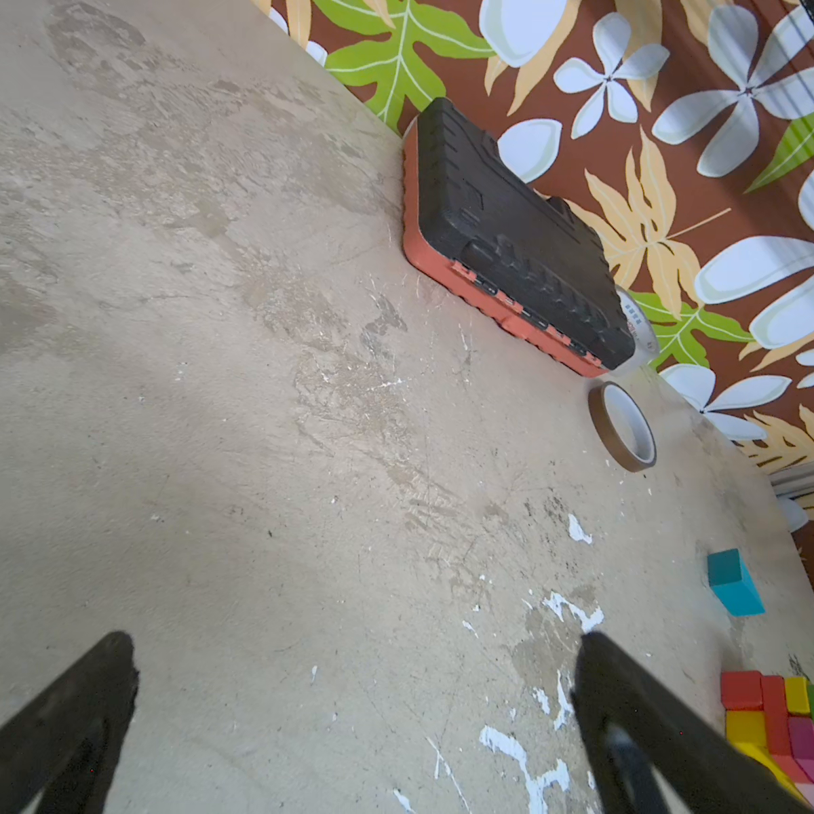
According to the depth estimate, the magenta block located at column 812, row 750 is 12.9 inches from the camera.
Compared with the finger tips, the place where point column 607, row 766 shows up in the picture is lower.
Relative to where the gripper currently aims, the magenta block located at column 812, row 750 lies 13.1 inches to the right and 10.6 inches down.
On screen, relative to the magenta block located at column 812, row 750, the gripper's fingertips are higher.
